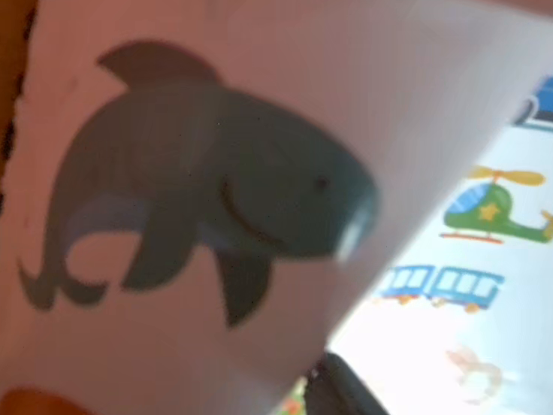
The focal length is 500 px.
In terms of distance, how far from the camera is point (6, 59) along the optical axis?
0.059 m

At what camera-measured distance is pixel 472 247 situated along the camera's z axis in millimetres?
153

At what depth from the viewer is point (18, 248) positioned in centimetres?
6.6

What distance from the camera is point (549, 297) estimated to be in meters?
0.177

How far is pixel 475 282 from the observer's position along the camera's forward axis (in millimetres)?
163

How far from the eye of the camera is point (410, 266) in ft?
0.491

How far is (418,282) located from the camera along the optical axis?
0.155 m
